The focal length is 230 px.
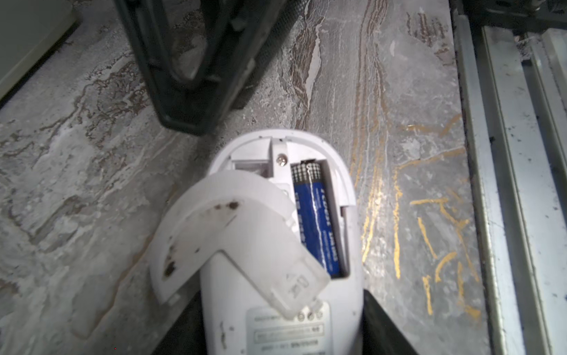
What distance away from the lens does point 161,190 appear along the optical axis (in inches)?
4.77

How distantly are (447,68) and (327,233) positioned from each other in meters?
0.146

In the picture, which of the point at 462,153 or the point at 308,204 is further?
the point at 462,153

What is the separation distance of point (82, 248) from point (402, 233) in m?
0.152

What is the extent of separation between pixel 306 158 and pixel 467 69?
143mm

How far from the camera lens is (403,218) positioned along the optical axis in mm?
115

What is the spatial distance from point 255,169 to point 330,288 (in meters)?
0.048

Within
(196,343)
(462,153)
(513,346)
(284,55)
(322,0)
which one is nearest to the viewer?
(196,343)

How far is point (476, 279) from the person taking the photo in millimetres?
105

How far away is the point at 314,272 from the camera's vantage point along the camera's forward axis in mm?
77

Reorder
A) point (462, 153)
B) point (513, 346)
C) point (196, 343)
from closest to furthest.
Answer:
point (196, 343) → point (513, 346) → point (462, 153)

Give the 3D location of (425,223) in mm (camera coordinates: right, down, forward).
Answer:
(71, 21, 114)

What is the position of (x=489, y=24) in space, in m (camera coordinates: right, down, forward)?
(0.151, -0.104, 0.165)

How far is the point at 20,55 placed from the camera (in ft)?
0.476

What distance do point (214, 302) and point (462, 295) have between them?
0.349 feet

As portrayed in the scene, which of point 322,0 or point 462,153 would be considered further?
point 322,0

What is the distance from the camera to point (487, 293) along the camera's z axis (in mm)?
103

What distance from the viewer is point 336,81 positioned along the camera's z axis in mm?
148

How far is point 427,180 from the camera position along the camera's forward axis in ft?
0.403

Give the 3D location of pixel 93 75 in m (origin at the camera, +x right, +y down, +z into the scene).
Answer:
(-0.123, -0.062, 0.151)

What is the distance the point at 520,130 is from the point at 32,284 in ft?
0.859

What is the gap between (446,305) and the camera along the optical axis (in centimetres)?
10.1

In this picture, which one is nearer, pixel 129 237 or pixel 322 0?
pixel 129 237
